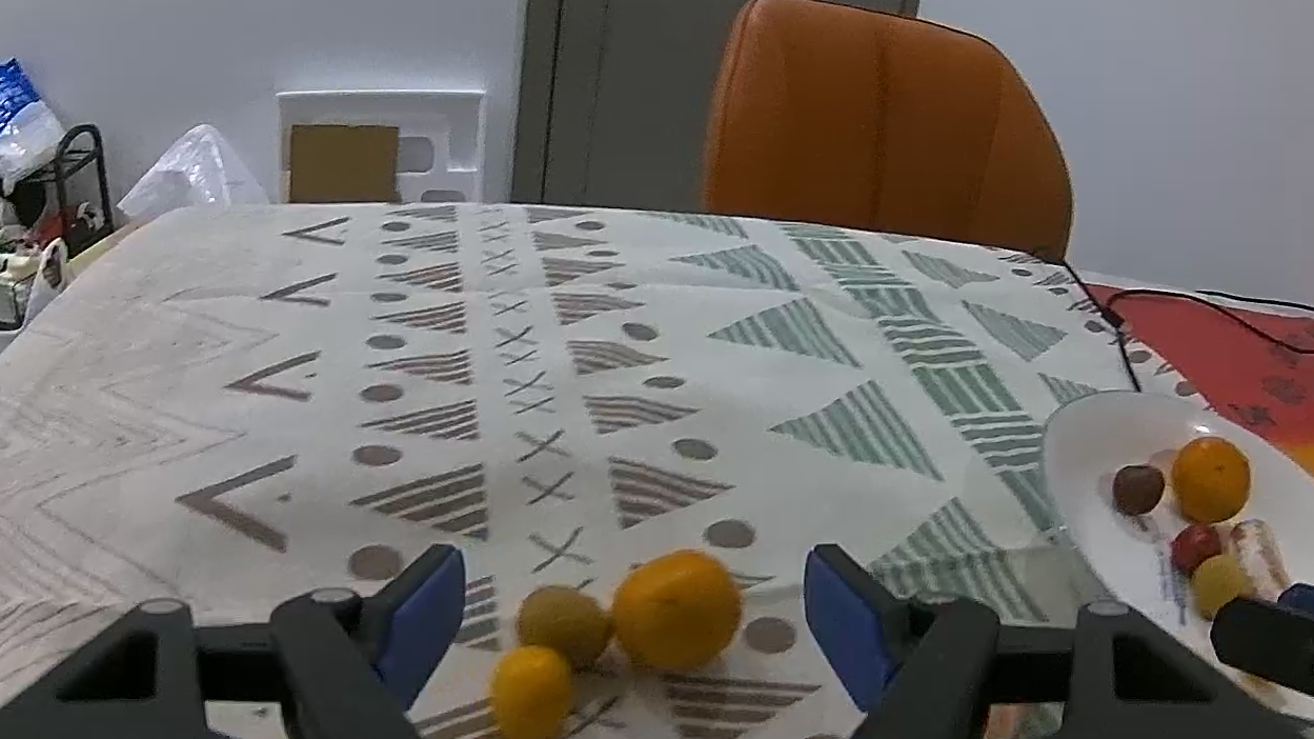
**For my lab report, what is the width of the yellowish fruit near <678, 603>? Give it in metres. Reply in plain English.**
Measured across, the yellowish fruit near <678, 603> comes to 0.038 metres.

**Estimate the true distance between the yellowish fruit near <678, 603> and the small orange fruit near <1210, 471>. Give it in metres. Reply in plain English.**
The estimated distance from the small orange fruit near <1210, 471> to the yellowish fruit near <678, 603> is 0.266 metres.

